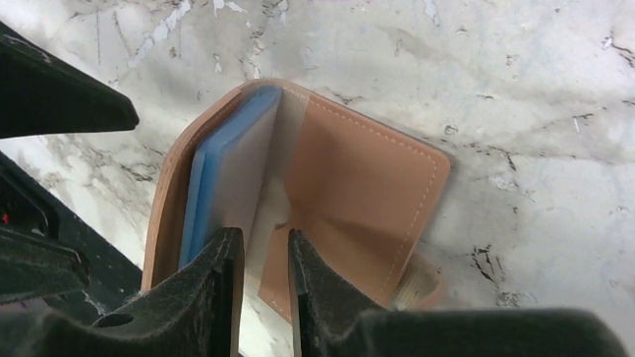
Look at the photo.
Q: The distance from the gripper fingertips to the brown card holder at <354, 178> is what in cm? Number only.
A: 4.2
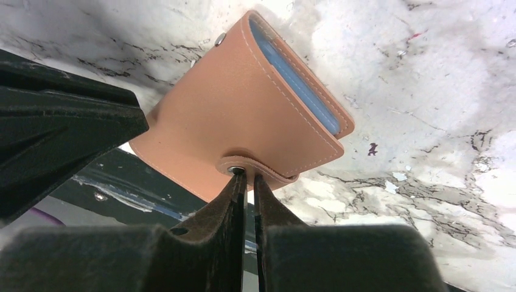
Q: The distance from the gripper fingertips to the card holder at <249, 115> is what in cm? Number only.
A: 4.4
